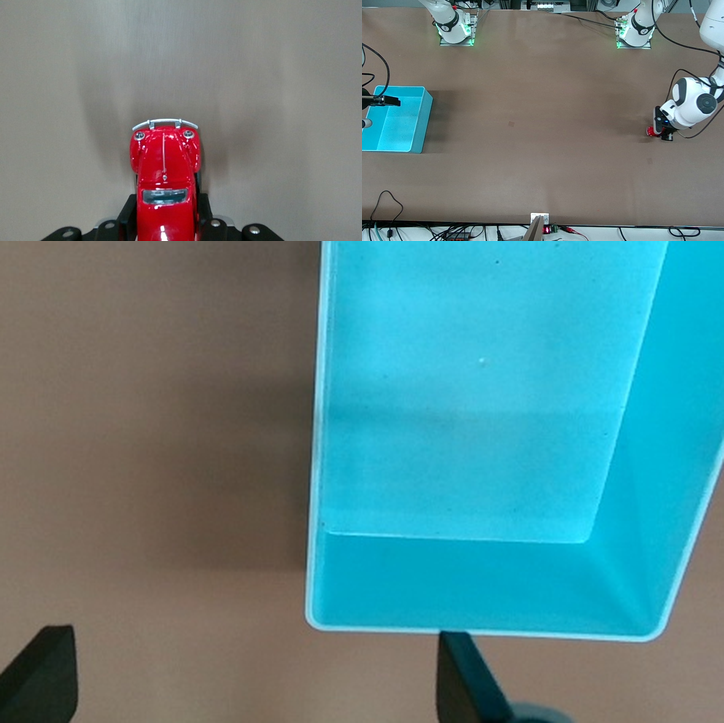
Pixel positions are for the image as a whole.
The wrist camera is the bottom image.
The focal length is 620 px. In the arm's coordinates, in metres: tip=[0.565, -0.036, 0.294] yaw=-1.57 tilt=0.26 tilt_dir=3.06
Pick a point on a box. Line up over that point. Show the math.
Box: pixel (652, 435)
Where the gripper would land: (291, 352)
Offset right in the image ≈ 0.247 m
Offset up in the image ≈ -0.050 m
Image right, in the arm's axes = (cos(yaw), sin(yaw)) = (cos(-1.57), sin(-1.57)) = (0.001, -1.000)
Image up, in the arm's axes = (-sin(yaw), cos(yaw)) = (1.000, 0.001)
Move = offset right * image right + offset up * image up = 0.247 * (0.001, -1.000) + (-0.050) * (1.000, 0.001) = (-0.050, -0.247) m
New position = tip + move = (0.565, -0.036) + (-0.050, -0.247) = (0.515, -0.283) m
Length of the move = sqrt((-0.050)^2 + (-0.247)^2) = 0.252 m
Lined up to begin with (within 0.02 m)? 0.252 >= 0.02, so no
